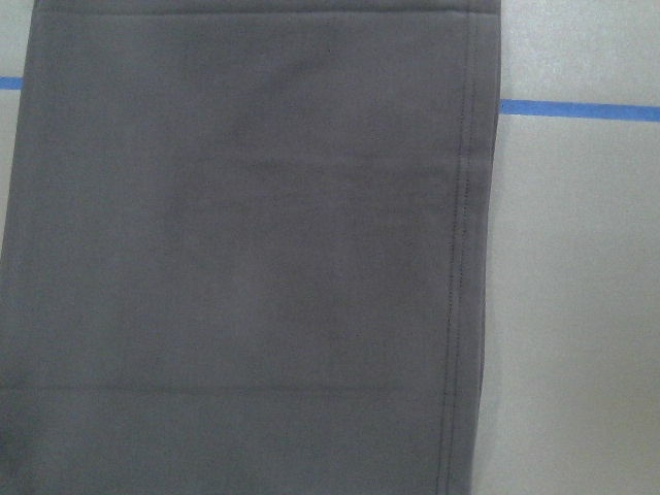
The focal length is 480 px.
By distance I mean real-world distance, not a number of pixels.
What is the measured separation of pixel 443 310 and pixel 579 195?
0.11 meters

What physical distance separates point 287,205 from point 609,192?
210 mm

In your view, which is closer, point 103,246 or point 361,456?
point 361,456

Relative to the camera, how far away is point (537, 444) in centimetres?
29.8

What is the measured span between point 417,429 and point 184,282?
0.610 ft

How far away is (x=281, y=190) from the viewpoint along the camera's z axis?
33.2 centimetres

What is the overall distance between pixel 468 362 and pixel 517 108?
0.556ft

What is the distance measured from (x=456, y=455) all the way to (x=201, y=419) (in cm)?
17.0

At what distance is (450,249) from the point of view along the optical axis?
1.026ft

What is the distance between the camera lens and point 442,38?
323 mm

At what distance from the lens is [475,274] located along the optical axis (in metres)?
0.31

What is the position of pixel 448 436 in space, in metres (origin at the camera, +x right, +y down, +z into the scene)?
(0.074, 0.122, 0.304)

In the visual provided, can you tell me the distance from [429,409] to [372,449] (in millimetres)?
45

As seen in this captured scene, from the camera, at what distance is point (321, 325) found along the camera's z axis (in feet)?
1.05

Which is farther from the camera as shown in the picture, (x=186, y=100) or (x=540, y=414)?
(x=186, y=100)

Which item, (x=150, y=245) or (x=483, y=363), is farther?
(x=150, y=245)

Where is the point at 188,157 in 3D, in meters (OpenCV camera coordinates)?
(-0.103, -0.064, 0.344)

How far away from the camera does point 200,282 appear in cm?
33.4

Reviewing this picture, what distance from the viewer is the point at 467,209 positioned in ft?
1.03

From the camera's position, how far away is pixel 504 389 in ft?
0.99

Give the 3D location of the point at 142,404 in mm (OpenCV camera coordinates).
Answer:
(-131, 110, 331)
